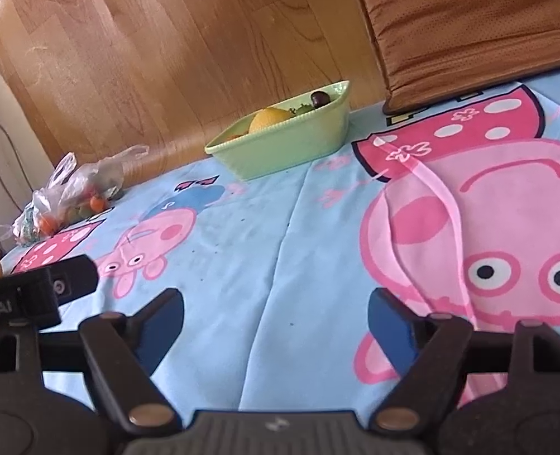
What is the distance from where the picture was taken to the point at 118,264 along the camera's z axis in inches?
16.14

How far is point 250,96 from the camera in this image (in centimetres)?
66.4

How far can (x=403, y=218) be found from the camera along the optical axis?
0.270m

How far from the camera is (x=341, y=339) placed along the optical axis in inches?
8.22

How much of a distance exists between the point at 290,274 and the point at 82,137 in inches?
27.43

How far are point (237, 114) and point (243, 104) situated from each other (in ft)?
0.074

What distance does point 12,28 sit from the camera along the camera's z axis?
0.664 m

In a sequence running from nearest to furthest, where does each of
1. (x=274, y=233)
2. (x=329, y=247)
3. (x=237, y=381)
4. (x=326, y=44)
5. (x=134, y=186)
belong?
(x=237, y=381)
(x=329, y=247)
(x=274, y=233)
(x=326, y=44)
(x=134, y=186)

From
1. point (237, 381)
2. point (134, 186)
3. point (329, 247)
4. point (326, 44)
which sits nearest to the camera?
point (237, 381)

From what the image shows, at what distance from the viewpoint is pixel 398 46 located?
546 millimetres

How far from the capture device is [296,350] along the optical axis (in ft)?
0.705

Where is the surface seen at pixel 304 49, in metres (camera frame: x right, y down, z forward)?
(0.038, -0.274, 0.602)

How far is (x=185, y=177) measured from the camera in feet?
2.028

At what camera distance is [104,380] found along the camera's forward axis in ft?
0.217

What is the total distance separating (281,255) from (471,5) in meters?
0.467

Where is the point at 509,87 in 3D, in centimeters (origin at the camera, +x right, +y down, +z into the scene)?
(25.2, -14.9, 38.6)

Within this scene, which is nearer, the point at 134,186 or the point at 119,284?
the point at 119,284

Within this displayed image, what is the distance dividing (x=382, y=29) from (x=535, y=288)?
1.599 feet

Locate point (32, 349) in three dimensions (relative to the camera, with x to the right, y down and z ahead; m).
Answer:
(-0.050, 0.026, 0.071)

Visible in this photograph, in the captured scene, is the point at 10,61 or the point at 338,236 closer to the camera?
the point at 338,236

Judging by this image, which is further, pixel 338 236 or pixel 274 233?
pixel 274 233

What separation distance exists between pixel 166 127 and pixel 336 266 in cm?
56.9

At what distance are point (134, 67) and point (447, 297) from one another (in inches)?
26.29
